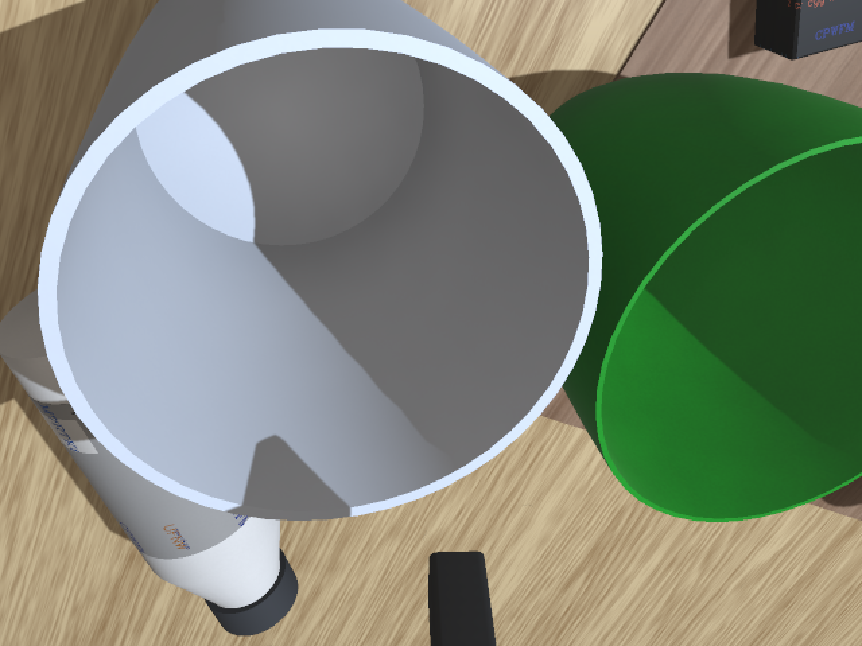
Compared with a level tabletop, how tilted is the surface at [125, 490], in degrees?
21 deg
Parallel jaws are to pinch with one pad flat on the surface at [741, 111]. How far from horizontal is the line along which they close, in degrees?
3 deg
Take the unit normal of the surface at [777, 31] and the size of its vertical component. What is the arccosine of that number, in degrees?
90 deg
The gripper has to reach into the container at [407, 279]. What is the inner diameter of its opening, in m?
0.083 m
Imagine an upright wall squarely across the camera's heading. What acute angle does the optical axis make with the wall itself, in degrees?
35 deg
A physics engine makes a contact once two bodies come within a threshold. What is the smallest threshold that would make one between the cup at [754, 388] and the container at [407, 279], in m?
0.010 m
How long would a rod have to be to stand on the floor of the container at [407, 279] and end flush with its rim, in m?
0.105 m
